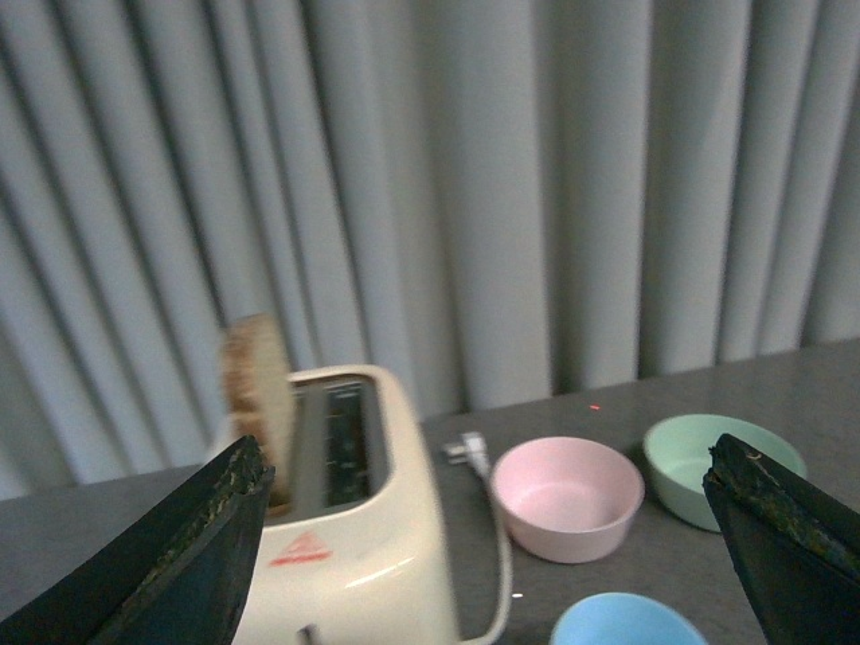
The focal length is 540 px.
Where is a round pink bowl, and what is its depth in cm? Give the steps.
Position in the image: (569, 493)
Endpoints: (498, 464), (627, 528)
Span in pixels = sqrt((627 - 498)**2 + (528 - 464)**2) = 144 px
True span ~ 11.3 cm
Distance = focal length * true span / span in pixels = 540 * 11.3 / 144 = 42.4 cm
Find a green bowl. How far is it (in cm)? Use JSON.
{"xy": [676, 444], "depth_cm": 49.1}
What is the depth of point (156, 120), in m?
0.453
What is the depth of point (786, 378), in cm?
62.1
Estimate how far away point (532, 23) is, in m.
0.490
